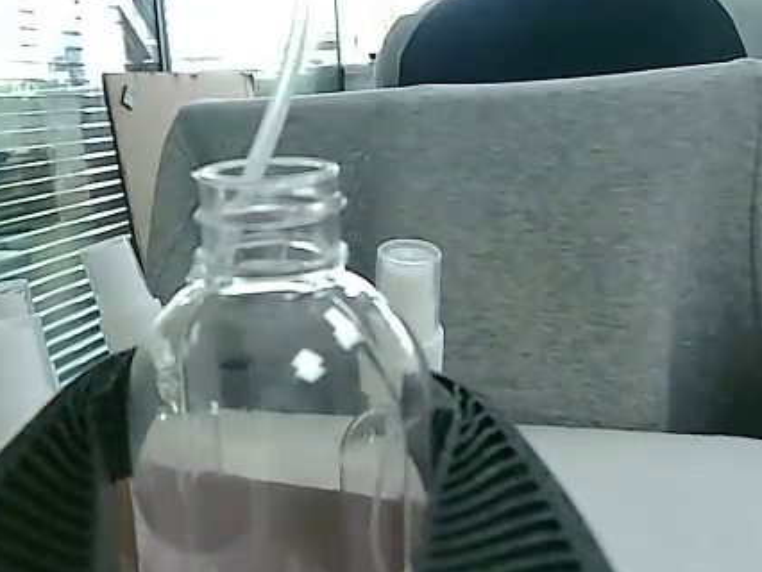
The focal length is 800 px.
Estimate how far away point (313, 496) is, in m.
0.11
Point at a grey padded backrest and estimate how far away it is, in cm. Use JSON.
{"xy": [634, 231], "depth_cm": 49.2}
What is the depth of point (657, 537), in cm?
39.5
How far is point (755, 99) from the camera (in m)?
0.46
